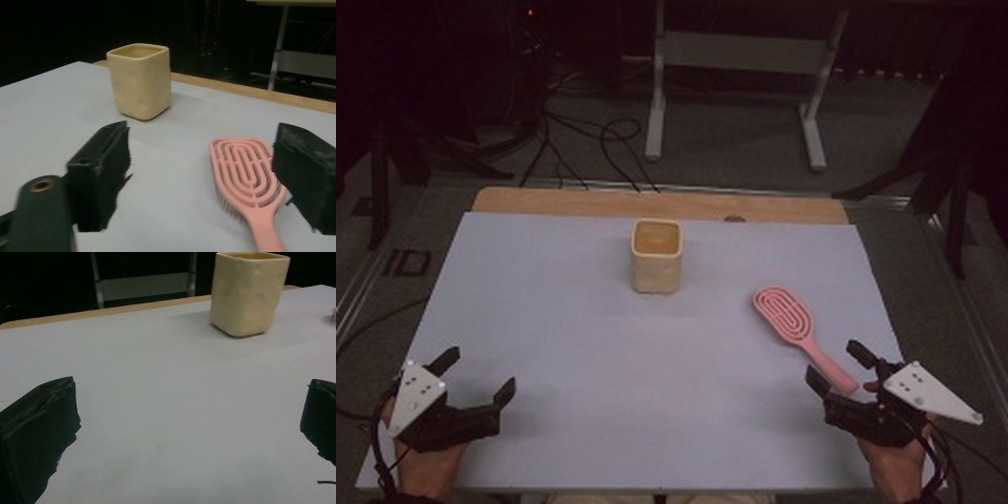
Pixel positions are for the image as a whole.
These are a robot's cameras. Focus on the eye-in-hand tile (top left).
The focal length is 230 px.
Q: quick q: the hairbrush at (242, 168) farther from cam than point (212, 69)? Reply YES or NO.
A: NO
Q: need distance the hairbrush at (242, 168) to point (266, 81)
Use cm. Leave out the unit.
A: 189.1
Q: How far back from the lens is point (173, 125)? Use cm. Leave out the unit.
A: 38.3
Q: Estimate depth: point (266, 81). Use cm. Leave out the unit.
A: 191.5
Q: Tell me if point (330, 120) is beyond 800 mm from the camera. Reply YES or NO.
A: NO
